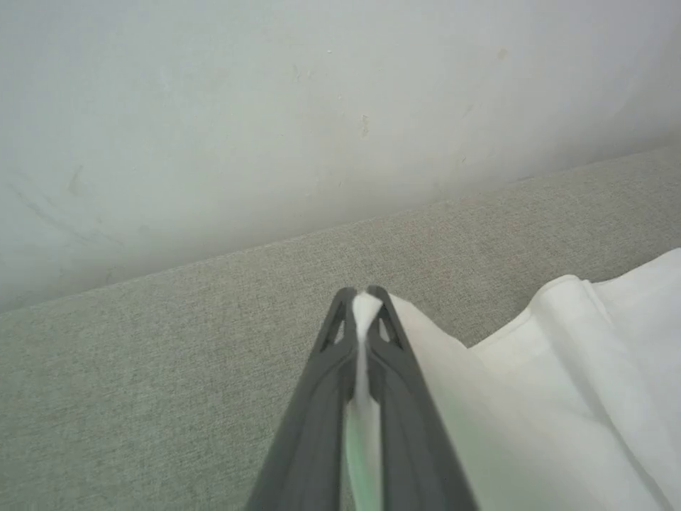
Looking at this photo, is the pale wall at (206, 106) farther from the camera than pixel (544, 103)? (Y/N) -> N
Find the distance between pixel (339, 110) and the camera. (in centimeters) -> Close to 27.2 centimeters.
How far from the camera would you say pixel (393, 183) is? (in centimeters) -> That's 34.9 centimeters.
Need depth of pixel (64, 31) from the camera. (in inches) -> Roughly 7.7 inches.
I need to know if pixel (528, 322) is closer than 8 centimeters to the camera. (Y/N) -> N
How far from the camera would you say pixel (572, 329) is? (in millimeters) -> The camera is 179 millimeters from pixel (572, 329).
